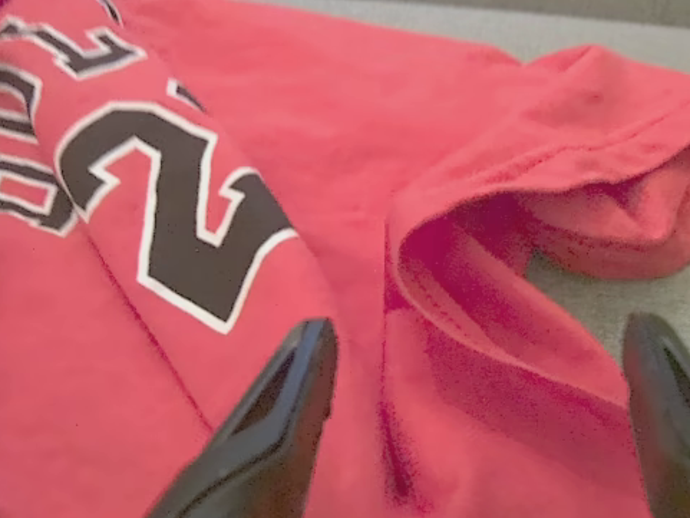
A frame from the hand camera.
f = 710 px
Compute the depth difference, point 550,462 minus point 664,401. Use mm.
=> about 50 mm
What's the z-distance of point 379,177 from the camera, in mm?
=> about 207 mm
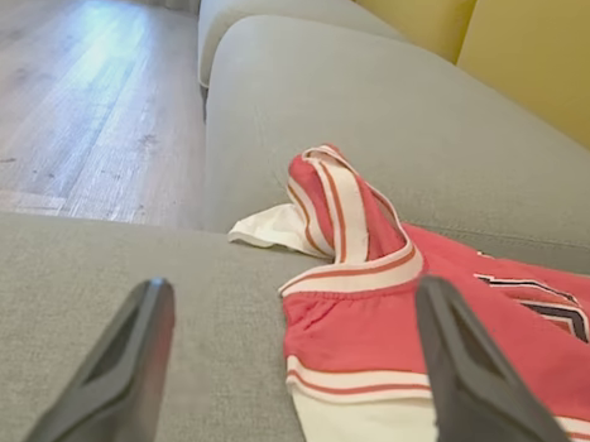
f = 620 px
What's the z-distance of point 499,227 from the camera, in mm?
=> about 616 mm
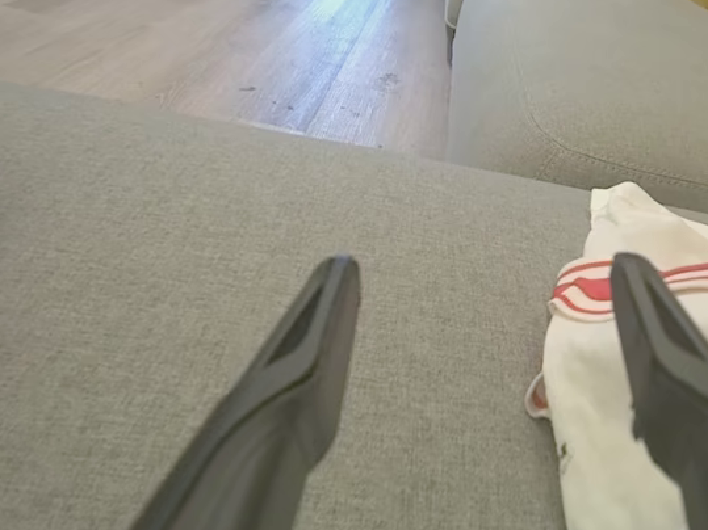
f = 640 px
What's the z-distance of point 58,240 from the camera, in mm?
=> about 262 mm
